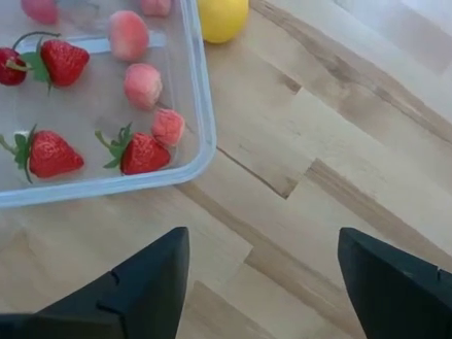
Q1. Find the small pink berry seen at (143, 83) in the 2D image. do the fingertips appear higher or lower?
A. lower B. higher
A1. A

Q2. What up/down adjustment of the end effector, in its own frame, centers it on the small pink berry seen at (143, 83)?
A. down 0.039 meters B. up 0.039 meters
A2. B

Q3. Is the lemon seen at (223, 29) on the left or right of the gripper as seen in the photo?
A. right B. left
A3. B

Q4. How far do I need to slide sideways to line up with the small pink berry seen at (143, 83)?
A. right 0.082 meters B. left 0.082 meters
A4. B

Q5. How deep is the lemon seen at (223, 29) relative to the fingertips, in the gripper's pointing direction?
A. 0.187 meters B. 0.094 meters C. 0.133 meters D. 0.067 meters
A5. A

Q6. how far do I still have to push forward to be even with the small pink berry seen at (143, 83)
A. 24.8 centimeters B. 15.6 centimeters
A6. B

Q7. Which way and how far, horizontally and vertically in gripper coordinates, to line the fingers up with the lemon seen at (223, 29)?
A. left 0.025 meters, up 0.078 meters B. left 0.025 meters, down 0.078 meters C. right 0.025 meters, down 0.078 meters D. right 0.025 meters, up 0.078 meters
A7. A

